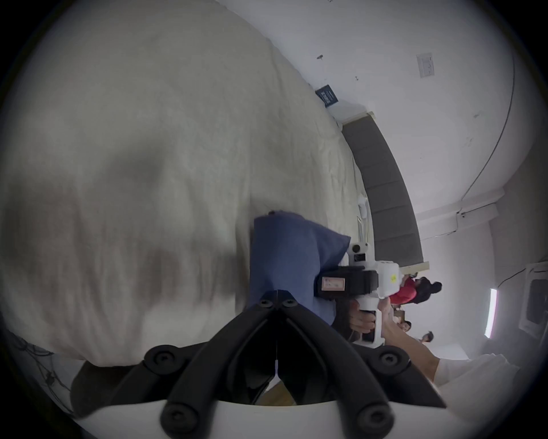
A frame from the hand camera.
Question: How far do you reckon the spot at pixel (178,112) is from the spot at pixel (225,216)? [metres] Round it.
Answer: 0.11 metres

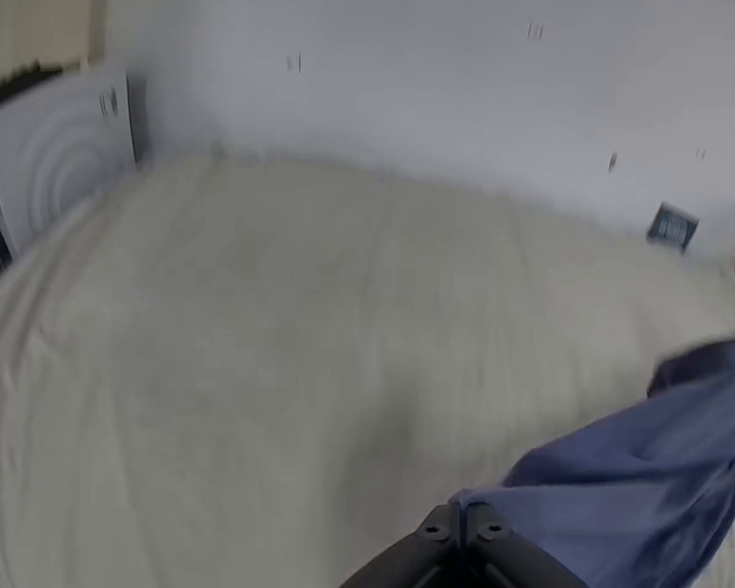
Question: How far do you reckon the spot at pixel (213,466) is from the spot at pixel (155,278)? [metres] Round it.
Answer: 0.38 metres

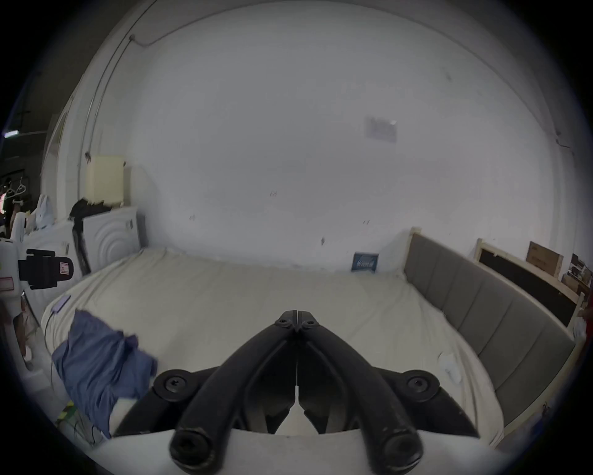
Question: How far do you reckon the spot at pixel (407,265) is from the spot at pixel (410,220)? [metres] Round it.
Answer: 0.31 metres

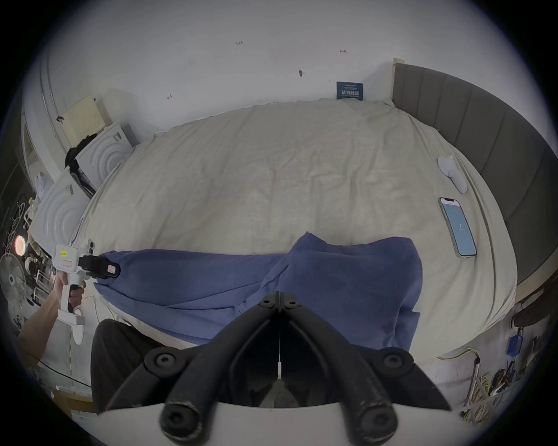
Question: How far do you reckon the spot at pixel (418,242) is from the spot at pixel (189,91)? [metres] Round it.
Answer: 1.45 metres

